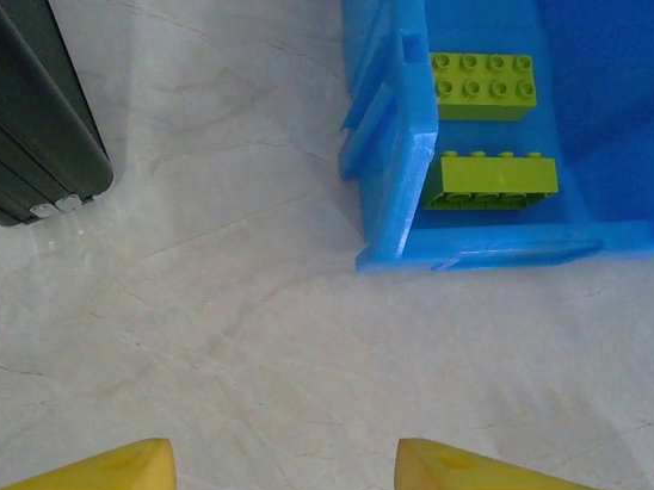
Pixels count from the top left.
Estimate the gripper-frame move that brings the fingertips to the blue tray near (599, 119). -> Right: 17.3 cm, up: 4.4 cm and forward: 19.8 cm.
Tell me the sideways offset of the green lego near (480, 86) relative to the end effector. -> Right: 11.2 cm.
Moving forward 12 cm along where it's aimed, does the hand stay short of the green lego near (480, 86)? -> Yes.
how far up or down should you move the gripper, in its own frame, to line up on the green lego near (480, 86)? -> Up: 6.0 cm.
